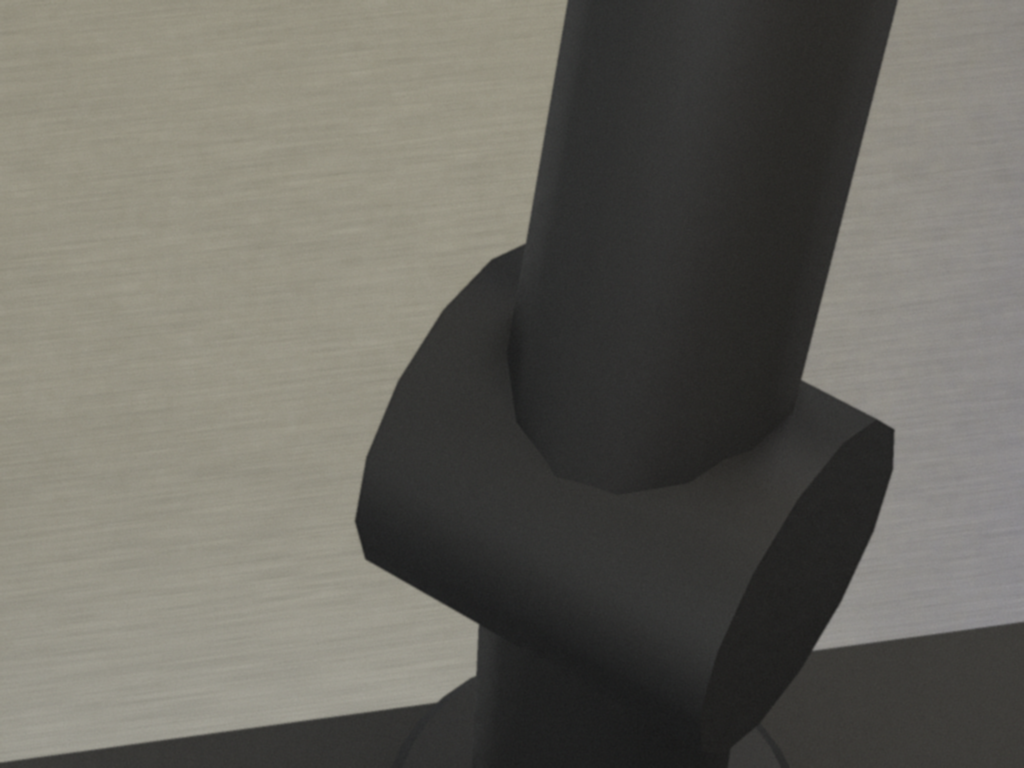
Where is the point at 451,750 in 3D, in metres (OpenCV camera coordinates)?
(-0.018, 0.107, 0.928)

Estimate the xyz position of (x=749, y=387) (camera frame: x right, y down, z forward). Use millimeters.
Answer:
(55, 1, 739)

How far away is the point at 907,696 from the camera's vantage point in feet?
3.25

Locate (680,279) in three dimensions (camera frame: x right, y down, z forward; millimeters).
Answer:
(38, -23, 712)

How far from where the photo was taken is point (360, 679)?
1858mm

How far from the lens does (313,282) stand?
2.06 m

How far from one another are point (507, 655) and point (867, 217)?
52.39 inches

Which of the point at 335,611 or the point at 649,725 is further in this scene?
the point at 335,611

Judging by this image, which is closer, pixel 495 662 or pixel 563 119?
pixel 563 119

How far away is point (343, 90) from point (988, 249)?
45.2cm

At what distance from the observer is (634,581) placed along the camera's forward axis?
0.75m

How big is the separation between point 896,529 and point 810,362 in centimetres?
14.1

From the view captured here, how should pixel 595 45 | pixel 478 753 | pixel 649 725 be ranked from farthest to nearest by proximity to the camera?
1. pixel 478 753
2. pixel 649 725
3. pixel 595 45

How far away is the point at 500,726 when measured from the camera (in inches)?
33.30

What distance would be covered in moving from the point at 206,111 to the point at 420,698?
1.658 feet

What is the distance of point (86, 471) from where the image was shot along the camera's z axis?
1952mm

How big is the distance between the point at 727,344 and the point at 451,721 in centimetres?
24.5

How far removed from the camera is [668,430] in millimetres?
741

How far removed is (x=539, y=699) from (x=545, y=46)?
4.689 ft

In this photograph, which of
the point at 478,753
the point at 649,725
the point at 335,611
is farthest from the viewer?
the point at 335,611

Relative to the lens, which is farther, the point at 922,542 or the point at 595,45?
the point at 922,542

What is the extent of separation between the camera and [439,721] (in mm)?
935

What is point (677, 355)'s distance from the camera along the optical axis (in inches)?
28.60
